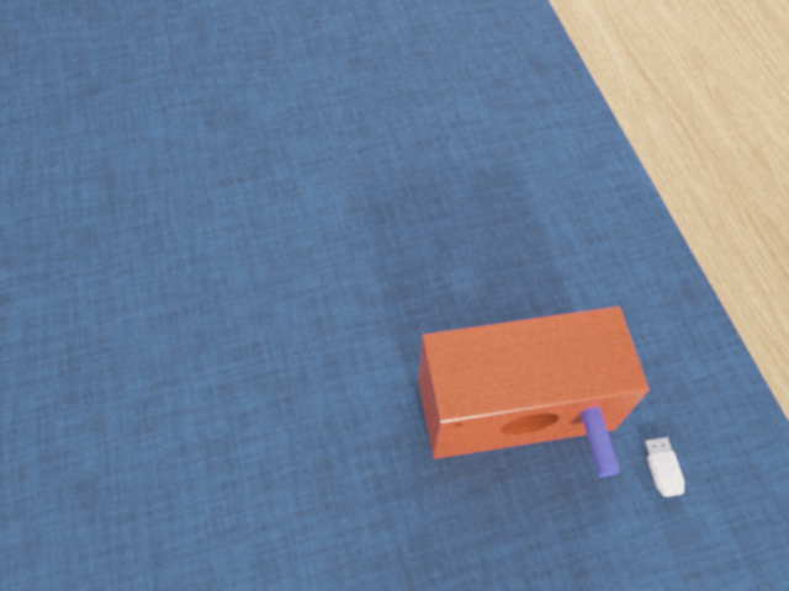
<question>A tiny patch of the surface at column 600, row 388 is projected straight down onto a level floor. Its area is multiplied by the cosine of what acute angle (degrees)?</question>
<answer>0°.</answer>
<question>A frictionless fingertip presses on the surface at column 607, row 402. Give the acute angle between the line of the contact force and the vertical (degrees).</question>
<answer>89°.</answer>
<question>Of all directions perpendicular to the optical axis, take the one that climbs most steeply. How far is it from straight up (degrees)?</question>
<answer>61°.</answer>
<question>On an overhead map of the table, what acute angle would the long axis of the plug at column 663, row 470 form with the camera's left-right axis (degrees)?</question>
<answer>81°.</answer>
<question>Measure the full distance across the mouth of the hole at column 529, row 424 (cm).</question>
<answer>3 cm.</answer>
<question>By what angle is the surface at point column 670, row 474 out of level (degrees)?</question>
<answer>0°.</answer>
